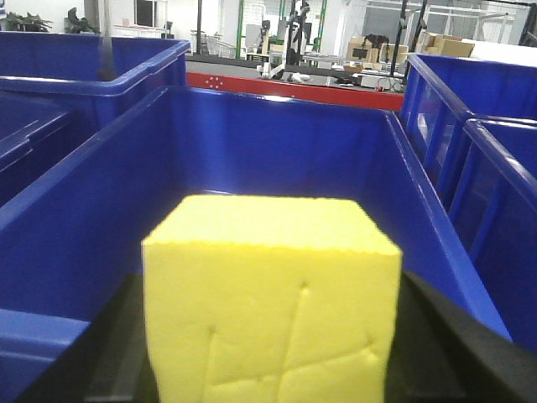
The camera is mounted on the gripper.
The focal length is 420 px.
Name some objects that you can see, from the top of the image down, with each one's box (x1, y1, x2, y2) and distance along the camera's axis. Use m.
- blue plastic bin: [0, 32, 190, 134]; 0.873 m
- blue plastic bin: [400, 55, 537, 207]; 0.733 m
- blue plastic bin: [0, 87, 509, 338]; 0.396 m
- blue plastic bin: [0, 92, 80, 207]; 0.469 m
- blue plastic bin: [449, 120, 537, 353]; 0.502 m
- blue plastic bin: [0, 309, 89, 403]; 0.226 m

